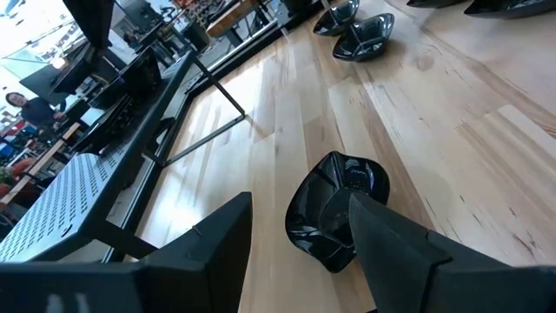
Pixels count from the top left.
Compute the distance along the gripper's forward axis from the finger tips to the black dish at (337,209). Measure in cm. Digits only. 11.3
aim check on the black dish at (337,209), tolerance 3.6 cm no
